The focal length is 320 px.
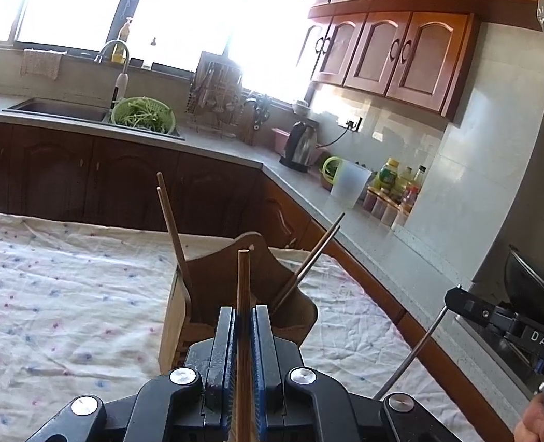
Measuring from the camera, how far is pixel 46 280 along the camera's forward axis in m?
0.375

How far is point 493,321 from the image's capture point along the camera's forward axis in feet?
0.608

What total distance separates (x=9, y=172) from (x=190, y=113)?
0.930 metres

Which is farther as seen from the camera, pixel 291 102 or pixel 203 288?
pixel 291 102

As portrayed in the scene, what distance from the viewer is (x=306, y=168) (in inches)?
60.46

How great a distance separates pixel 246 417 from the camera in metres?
0.106

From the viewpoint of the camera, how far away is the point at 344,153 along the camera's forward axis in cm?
176.2

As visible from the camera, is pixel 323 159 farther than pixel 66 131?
Yes

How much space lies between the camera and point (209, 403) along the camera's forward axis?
0.066 metres

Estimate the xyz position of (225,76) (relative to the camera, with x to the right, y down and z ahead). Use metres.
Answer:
(-0.223, -0.742, 1.510)

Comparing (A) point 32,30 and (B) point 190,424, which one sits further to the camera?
(A) point 32,30

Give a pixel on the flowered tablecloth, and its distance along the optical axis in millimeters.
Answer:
(38, 308), 324 millimeters

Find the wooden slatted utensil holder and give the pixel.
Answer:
(229, 299)

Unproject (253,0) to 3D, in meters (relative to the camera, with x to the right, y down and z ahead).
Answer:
(-0.082, -1.401, 1.685)

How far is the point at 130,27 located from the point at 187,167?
906mm

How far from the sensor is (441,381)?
532mm

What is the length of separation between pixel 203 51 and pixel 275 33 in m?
0.602

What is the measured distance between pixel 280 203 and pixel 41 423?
1.090 m

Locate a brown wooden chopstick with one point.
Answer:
(242, 412)

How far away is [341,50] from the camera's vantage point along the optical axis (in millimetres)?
1439
